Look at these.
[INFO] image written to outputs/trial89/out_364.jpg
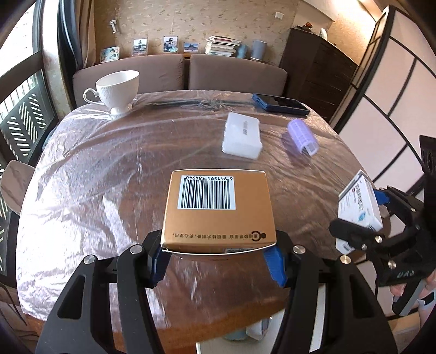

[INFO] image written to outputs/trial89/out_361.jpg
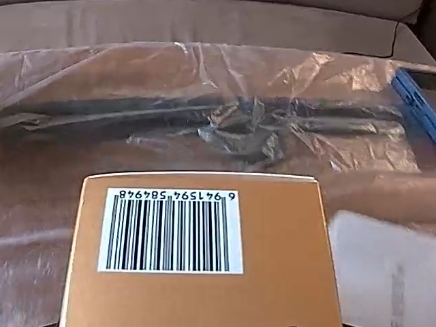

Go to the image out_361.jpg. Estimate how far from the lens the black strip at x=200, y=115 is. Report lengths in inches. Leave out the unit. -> 8.4
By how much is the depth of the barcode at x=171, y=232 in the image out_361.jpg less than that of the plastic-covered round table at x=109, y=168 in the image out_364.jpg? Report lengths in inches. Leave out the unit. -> 4.1
